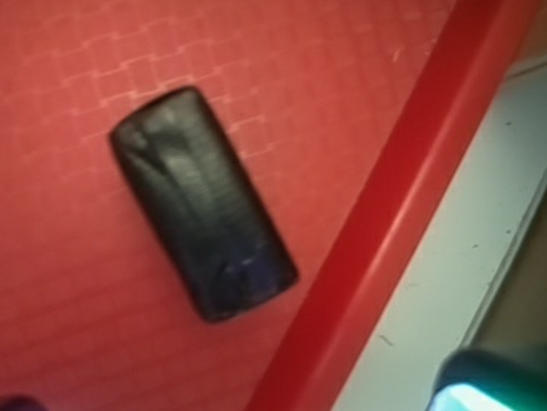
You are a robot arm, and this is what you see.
Please tell me the depth of the spot at pixel (120, 230) as seen from the camera. (in centimeters) Tell me briefly. That's 13.6cm.
From this vantage point, how far off is the spot at pixel (116, 367) (centimeters)? Tell me briefly. Roughly 13.6cm from the viewpoint.
Distance of the spot at pixel (489, 224) from the lens (centimeters)? Tell me briefly. It's about 16.6cm away.
What distance is there between the spot at pixel (441, 290) and the spot at pixel (489, 224) (centimeters)? Tell me briefly. Straight line: 2.8cm.
Need the farther of the spot at pixel (441, 290) and the spot at pixel (389, 202) from the camera. Tell me briefly. The spot at pixel (441, 290) is deeper.
Distance of the spot at pixel (55, 298) from the lens (centimeters)? Tell me briefly. 13.2cm or so.
